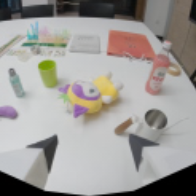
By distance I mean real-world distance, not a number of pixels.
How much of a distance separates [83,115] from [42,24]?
3.372 feet

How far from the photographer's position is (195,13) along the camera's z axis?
3.623ft

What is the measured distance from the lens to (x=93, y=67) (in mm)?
648

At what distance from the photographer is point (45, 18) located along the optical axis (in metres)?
1.211

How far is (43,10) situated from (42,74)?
1.420 metres

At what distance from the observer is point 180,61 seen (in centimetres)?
212.7

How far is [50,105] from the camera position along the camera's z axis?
0.474 metres

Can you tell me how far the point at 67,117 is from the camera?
45.1cm

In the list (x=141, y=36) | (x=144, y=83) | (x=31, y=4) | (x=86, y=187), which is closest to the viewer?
(x=86, y=187)

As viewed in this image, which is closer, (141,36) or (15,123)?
(15,123)

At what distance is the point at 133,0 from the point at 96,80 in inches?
192.47

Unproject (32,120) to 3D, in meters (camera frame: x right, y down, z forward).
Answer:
(-0.212, 0.082, 0.424)

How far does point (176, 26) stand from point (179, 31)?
0.157 meters

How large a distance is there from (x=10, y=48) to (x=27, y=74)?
34.5 cm

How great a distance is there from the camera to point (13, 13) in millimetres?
3892

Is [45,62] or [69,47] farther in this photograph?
[69,47]

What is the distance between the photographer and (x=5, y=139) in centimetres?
35.7

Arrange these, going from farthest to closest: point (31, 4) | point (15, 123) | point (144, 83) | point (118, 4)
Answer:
point (118, 4) → point (31, 4) → point (144, 83) → point (15, 123)

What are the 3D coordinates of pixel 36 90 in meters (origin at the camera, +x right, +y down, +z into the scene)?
(-0.247, -0.025, 0.519)

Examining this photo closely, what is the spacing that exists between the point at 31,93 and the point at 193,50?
2.265 metres

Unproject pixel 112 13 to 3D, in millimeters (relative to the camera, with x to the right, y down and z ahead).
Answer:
(207, -1097, 1585)

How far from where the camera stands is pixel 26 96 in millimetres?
490

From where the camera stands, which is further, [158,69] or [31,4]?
[31,4]
